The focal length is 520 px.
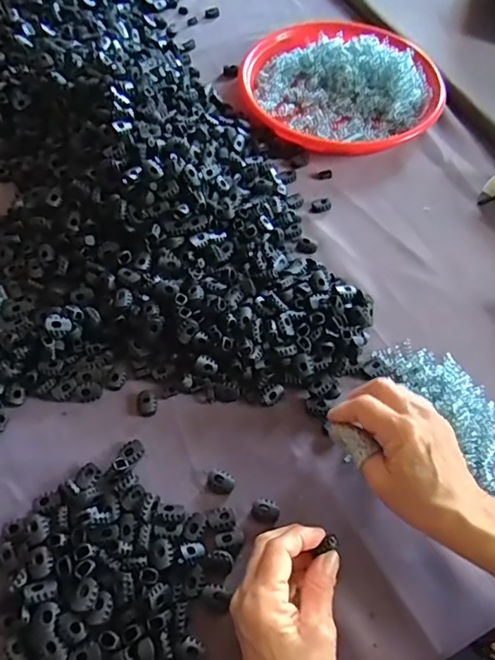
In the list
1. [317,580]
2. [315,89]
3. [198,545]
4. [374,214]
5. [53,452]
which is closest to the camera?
[317,580]

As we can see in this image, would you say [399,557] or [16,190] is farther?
[16,190]

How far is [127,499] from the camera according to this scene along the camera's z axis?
0.402 meters

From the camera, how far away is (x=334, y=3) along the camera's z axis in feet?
2.643

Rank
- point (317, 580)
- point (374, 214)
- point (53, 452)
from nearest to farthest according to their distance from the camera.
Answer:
point (317, 580)
point (53, 452)
point (374, 214)

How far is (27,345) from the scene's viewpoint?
1.496 ft

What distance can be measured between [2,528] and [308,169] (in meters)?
0.485

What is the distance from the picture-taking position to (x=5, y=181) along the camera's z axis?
599 mm

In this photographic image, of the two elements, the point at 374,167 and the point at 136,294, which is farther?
the point at 374,167

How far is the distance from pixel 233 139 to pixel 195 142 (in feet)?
0.223

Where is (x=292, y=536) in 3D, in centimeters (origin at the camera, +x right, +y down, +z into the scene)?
(3.0, 13.9, 34.4)

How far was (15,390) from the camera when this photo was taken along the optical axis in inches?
17.69

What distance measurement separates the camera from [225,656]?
0.352 meters

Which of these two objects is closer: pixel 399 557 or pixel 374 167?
pixel 399 557

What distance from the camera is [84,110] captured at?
0.551 meters

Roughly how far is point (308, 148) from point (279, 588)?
486mm

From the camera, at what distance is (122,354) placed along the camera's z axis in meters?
0.469

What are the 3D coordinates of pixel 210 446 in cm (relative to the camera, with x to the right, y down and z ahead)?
(-3.1, 9.8, 43.0)

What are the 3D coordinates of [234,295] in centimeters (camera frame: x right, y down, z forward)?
(-1.2, -3.1, 47.3)

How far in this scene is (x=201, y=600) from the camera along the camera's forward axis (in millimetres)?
367

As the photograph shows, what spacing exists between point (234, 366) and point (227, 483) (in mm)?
99

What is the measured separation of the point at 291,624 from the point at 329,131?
0.541 m

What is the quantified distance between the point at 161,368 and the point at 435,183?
1.287ft
